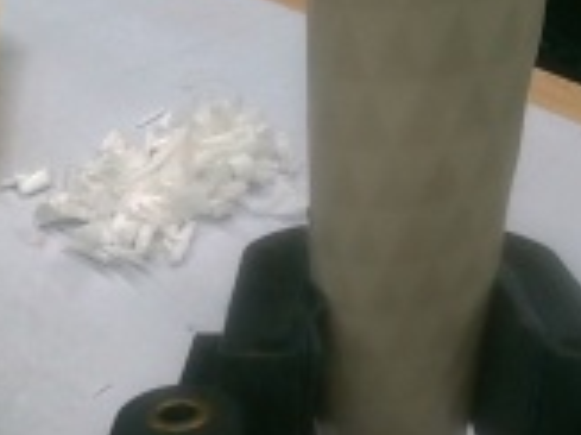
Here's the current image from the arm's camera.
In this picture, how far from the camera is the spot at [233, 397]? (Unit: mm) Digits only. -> 75
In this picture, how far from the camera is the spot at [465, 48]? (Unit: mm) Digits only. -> 71
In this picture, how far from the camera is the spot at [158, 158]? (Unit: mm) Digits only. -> 415
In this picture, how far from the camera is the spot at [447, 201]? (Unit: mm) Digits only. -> 79
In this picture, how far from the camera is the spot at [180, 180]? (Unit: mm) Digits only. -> 400
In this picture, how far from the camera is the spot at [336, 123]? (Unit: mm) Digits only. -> 78
